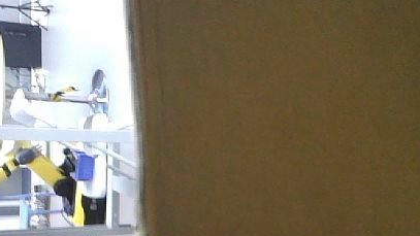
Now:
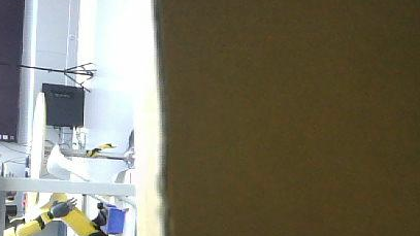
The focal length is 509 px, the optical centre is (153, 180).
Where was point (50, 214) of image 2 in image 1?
[15, 162]
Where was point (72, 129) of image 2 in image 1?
[30, 70]
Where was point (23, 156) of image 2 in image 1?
out of view
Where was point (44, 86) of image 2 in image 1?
out of view
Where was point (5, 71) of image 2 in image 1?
out of view
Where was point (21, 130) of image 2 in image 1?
out of view
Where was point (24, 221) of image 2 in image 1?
out of view
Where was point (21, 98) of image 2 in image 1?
out of view
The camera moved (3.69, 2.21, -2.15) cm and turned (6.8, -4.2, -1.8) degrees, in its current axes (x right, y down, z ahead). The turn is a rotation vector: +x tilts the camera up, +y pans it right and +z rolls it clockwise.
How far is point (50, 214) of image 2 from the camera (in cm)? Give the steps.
Match in image 1: (15, 162)
Lens distortion: small
Corrected for the turn = (15, 162) rotated by (-6.8, 4.2, 1.8) degrees = (54, 219)
Parallax in y = 219 - 214 = 5 px, too small to triangulate
Estimated depth ≈ 351.2 cm
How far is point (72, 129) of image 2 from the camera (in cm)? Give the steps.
Match in image 1: (30, 70)
Lens distortion: small
Corrected for the turn = (30, 70) rotated by (-6.8, 4.2, 1.8) degrees = (73, 130)
Parallax in x = 73 - 72 = 1 px, too small to triangulate
Estimated depth ≈ 606.3 cm
